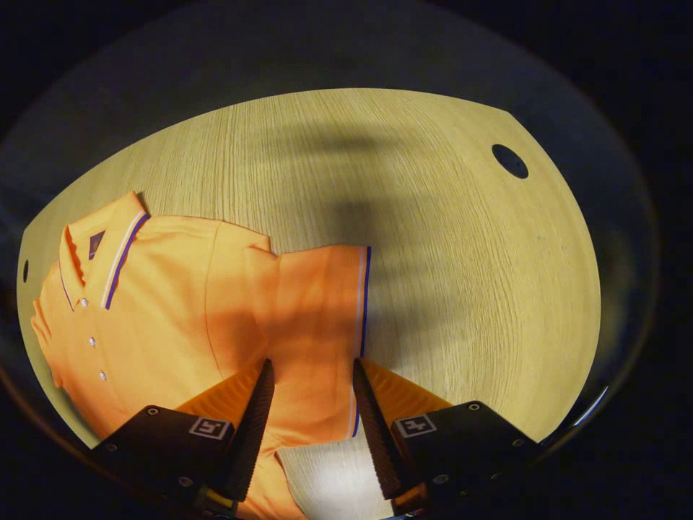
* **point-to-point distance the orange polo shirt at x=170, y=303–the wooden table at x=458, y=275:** 8.4 inches
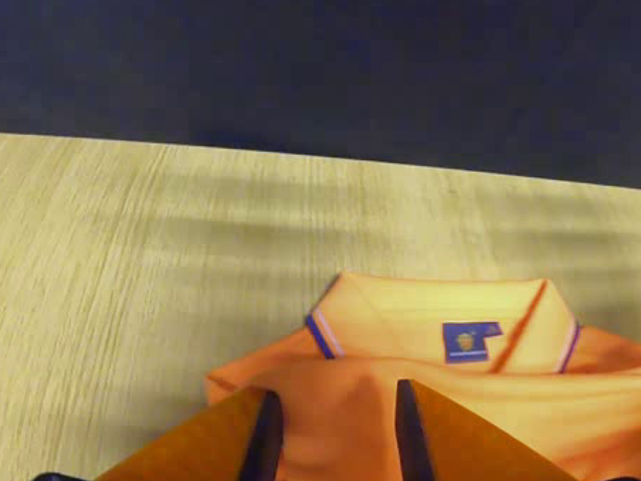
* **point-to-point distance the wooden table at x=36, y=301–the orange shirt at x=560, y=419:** 12.7 inches
